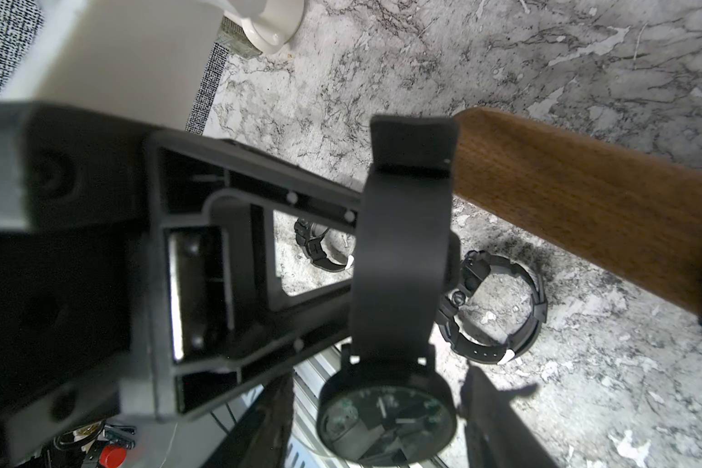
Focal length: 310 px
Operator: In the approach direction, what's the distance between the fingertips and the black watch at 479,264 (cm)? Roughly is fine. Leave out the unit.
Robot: 11
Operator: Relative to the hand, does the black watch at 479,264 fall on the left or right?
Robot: right
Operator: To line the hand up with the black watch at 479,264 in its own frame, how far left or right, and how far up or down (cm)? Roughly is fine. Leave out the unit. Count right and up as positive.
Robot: (7, -3)
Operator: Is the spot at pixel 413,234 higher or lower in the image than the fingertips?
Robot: higher
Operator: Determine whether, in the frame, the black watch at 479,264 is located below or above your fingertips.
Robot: above
